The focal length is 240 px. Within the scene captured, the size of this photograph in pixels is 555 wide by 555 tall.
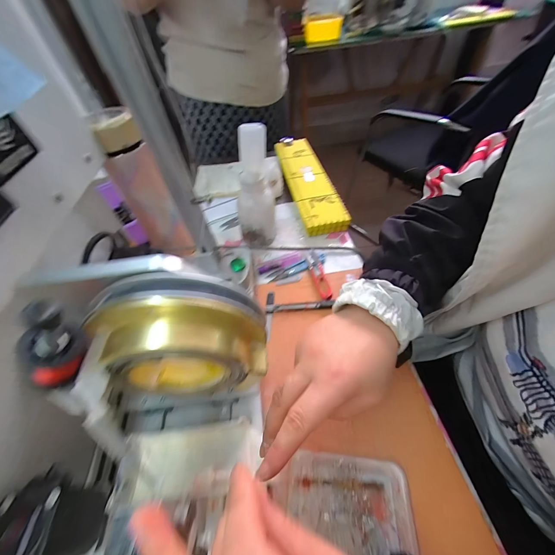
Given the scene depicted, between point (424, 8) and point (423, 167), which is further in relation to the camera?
point (424, 8)

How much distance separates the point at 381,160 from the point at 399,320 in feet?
3.434

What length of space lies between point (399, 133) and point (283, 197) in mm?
1084

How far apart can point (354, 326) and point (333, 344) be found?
29 mm

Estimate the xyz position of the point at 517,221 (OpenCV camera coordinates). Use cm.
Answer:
(15.9, -3.7, 16.2)

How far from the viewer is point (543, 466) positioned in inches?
7.43

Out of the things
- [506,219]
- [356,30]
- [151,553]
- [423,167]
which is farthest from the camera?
[356,30]

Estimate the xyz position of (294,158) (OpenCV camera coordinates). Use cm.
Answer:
(4.2, -28.4, 58.5)

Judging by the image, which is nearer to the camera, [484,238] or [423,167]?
[484,238]

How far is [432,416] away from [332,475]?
0.123 meters

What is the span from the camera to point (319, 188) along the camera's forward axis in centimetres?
49.8

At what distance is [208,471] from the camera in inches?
8.97

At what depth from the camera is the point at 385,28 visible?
1.177 meters

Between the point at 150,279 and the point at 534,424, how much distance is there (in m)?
0.301

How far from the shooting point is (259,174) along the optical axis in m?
0.363

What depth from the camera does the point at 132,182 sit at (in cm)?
31.4

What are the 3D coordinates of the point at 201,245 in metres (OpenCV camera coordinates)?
(-0.111, -0.047, 0.355)

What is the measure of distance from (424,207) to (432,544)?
31.6cm

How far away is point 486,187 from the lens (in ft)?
0.787

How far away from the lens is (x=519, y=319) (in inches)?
7.87

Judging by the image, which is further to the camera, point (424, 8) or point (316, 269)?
point (424, 8)

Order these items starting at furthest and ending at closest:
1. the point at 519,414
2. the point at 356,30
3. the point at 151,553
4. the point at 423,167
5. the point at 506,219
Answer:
the point at 356,30 → the point at 423,167 → the point at 519,414 → the point at 506,219 → the point at 151,553

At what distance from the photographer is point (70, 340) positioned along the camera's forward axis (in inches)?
5.31
